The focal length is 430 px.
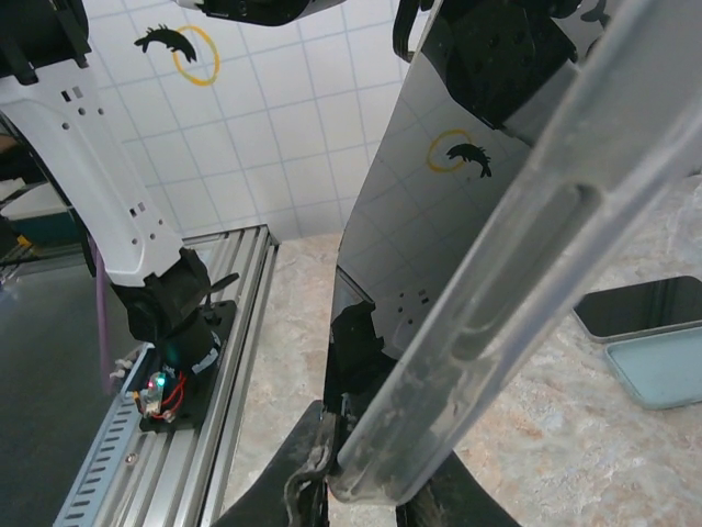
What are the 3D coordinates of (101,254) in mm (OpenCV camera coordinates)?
(-236, -9, 396)

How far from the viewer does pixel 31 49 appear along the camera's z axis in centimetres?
30.4

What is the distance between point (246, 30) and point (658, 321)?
0.632 meters

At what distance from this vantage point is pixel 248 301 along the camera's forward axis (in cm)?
61.4

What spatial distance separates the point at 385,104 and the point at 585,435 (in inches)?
20.42

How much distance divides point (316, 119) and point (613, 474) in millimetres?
585

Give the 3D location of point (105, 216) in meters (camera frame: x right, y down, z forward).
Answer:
(-0.218, -0.041, 0.372)

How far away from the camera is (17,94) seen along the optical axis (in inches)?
12.00

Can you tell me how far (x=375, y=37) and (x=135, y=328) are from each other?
0.499 meters

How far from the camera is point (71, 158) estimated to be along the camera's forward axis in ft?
1.119

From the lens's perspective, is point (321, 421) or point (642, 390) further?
point (642, 390)

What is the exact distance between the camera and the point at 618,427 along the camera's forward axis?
1.208 feet

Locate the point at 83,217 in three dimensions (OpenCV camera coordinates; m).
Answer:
(-0.237, -0.040, 0.372)

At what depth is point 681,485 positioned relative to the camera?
0.323 m

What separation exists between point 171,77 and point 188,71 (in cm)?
2.7

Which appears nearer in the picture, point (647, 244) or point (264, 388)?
point (264, 388)

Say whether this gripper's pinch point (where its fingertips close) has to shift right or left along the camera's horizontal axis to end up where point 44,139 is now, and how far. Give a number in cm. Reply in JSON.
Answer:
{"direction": "left", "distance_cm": 24.3}

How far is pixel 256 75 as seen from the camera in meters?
0.636

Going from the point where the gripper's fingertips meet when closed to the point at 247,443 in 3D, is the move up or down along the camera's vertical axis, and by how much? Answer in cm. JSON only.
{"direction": "down", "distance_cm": 14.1}

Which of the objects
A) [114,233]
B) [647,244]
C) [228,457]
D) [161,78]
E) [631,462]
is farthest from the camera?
[161,78]

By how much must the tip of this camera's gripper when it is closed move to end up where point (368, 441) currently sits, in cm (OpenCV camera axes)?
(0.0, -0.8, -3.0)

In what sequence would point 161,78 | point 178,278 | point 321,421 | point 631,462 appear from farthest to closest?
point 161,78 → point 178,278 → point 631,462 → point 321,421

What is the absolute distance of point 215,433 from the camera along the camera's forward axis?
1.448 feet

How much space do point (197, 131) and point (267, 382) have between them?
0.427 m

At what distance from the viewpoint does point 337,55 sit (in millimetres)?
625

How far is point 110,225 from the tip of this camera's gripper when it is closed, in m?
0.365

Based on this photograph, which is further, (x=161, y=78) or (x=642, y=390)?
(x=161, y=78)
